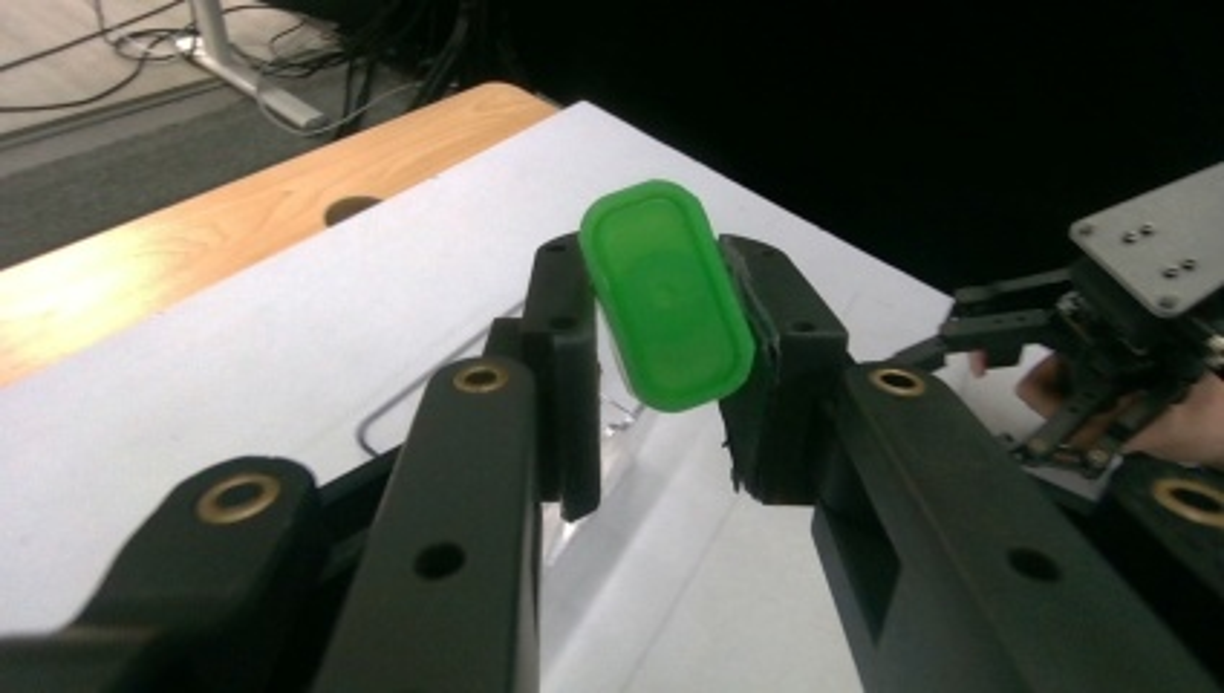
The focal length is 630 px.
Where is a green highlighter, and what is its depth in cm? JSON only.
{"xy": [648, 243], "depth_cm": 8.8}
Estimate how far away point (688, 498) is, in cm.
32.1
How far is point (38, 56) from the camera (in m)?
1.550
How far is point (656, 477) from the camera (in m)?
0.325
